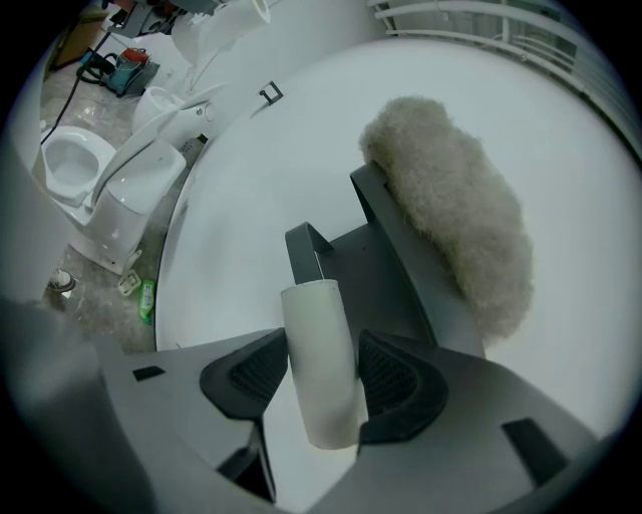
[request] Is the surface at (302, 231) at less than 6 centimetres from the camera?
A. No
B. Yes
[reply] A
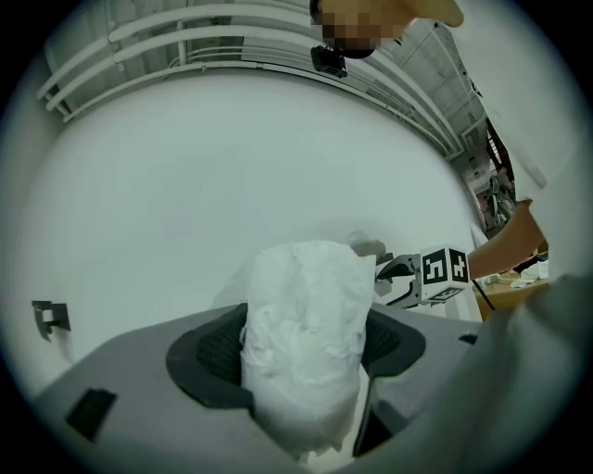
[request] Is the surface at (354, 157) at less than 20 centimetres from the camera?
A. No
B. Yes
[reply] A
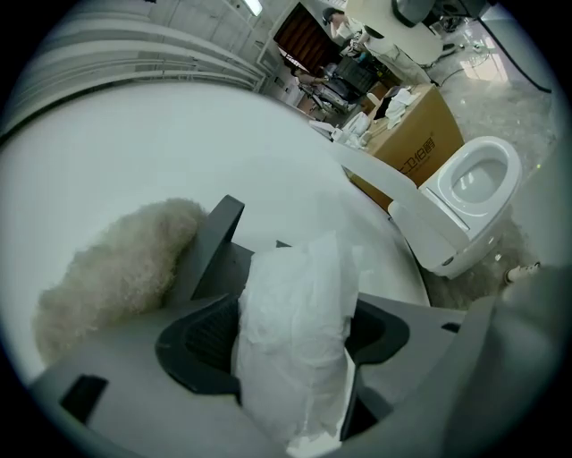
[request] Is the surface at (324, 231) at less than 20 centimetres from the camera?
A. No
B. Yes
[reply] A
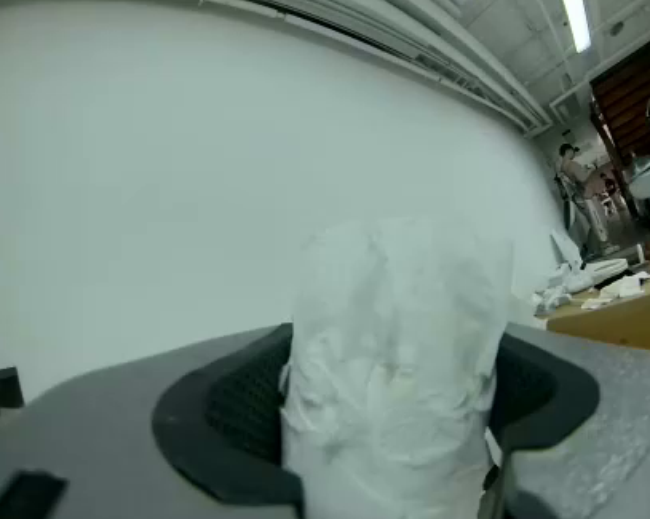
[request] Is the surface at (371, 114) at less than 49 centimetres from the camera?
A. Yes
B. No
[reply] B
